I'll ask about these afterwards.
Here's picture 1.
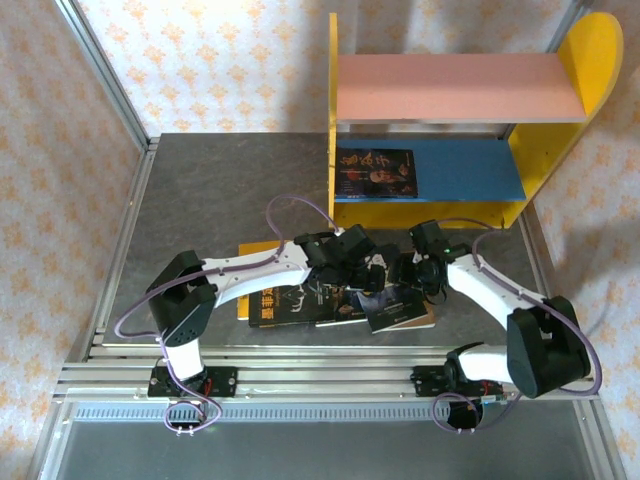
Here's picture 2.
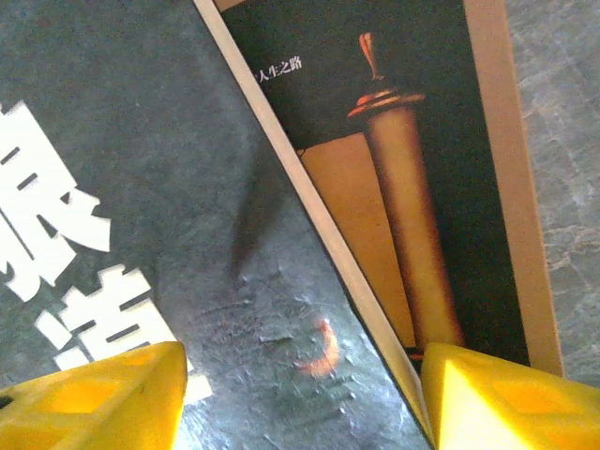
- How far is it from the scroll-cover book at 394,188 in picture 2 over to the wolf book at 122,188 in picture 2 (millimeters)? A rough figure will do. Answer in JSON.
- {"value_mm": 67}
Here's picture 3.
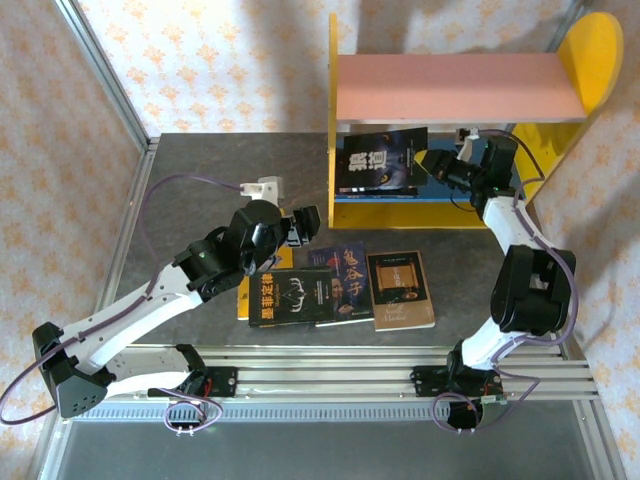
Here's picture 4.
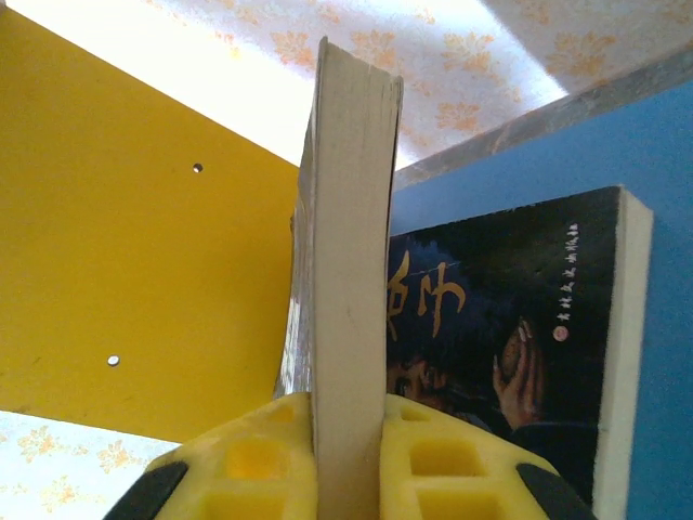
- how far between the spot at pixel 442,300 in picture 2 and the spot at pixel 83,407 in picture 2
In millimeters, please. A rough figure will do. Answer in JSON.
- {"value_mm": 82}
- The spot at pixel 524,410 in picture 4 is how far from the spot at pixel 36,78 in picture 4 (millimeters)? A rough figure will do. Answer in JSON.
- {"value_mm": 296}
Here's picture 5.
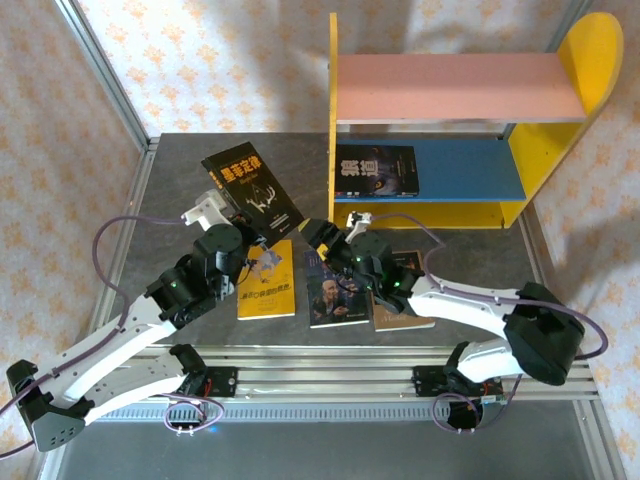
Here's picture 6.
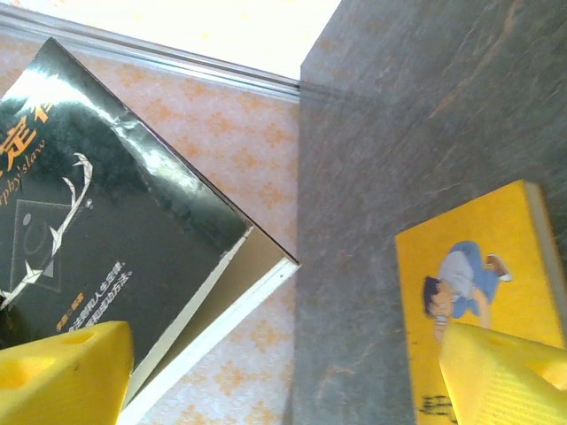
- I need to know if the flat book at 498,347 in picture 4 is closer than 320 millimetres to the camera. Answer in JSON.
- {"value": true}
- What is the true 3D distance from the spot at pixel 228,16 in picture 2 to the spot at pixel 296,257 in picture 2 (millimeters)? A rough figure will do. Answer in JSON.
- {"value_mm": 61}
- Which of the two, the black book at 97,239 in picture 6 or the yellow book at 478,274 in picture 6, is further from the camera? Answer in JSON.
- {"value": "yellow book"}
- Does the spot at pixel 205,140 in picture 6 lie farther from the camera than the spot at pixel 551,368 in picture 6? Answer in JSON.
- {"value": true}
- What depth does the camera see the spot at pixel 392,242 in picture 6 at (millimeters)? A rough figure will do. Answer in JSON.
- {"value_mm": 378}
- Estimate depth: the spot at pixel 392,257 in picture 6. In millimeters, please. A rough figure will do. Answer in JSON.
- {"value_mm": 373}
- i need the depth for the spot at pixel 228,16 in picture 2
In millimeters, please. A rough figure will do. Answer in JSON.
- {"value_mm": 89}
